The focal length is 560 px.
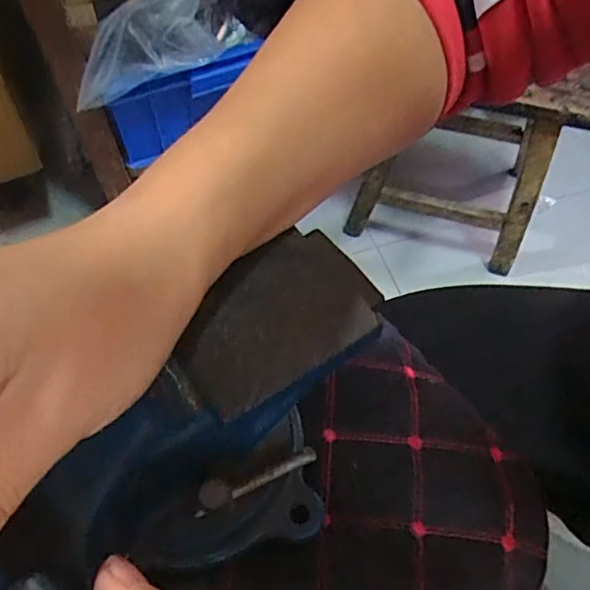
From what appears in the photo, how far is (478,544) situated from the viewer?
25.3cm

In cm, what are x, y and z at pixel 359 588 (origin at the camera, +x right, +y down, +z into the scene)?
(2.8, 13.0, 24.0)

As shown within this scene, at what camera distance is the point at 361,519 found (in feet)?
0.85

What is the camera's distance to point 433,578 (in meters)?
0.24

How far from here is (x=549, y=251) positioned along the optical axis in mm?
907

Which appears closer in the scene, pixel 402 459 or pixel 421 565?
pixel 421 565

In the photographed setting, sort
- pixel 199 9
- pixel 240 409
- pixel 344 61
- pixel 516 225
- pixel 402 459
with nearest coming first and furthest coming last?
pixel 240 409 → pixel 344 61 → pixel 402 459 → pixel 199 9 → pixel 516 225

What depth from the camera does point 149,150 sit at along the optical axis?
2.632ft

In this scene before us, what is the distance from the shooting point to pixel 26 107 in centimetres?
77.0

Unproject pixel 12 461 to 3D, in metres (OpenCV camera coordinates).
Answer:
(-0.062, 0.037, 0.115)

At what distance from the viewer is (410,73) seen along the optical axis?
0.23 meters

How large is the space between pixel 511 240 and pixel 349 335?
706mm

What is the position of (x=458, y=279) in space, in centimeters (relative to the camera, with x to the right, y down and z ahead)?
(25.0, -2.0, 90.0)

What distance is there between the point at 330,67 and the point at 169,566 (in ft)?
0.70

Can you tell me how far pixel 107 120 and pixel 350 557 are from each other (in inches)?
24.83

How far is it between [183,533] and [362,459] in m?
0.09

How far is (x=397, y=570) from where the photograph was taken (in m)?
0.24

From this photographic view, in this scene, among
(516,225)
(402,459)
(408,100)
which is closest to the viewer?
(408,100)

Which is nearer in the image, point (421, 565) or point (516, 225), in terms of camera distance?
point (421, 565)

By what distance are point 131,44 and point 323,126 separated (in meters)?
0.56

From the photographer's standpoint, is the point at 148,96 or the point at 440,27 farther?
the point at 148,96

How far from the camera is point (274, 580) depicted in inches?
9.47

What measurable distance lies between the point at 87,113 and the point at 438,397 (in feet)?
1.88
